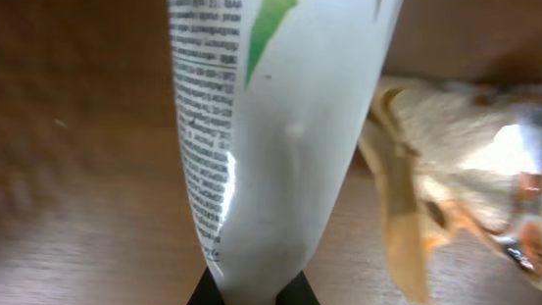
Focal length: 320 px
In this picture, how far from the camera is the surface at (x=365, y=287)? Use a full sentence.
The camera's distance to the surface at (x=365, y=287) comes out to 287 millimeters.
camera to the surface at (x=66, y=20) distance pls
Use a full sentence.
Measured from the camera, the surface at (x=66, y=20) is 233 millimeters away.
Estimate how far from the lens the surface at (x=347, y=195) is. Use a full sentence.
Looking through the camera, the surface at (x=347, y=195) is about 269 millimeters away.
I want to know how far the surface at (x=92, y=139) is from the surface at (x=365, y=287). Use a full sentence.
Measured point to point, the surface at (x=92, y=139) and the surface at (x=365, y=287) are 265 millimeters apart.
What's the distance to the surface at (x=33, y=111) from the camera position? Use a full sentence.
In this image, the depth of the surface at (x=33, y=111) is roughly 244 millimeters.
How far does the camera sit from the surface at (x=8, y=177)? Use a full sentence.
Measured from the camera, the surface at (x=8, y=177) is 253 millimeters away.
